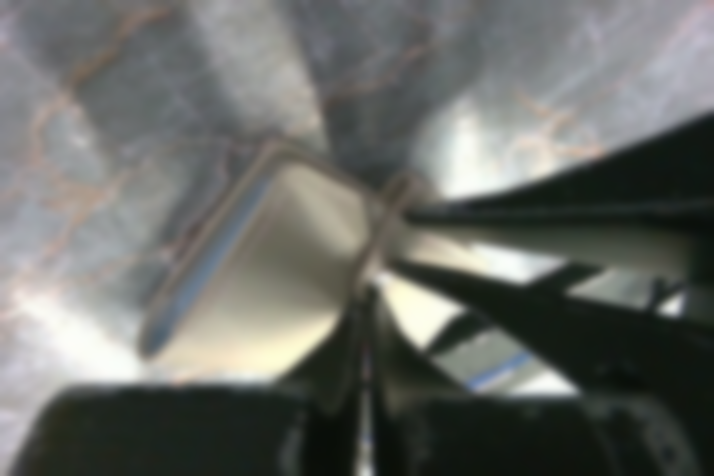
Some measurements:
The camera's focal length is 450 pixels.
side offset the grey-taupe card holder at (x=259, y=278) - Left by 1.2 inches
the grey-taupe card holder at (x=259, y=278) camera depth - 4.9 inches
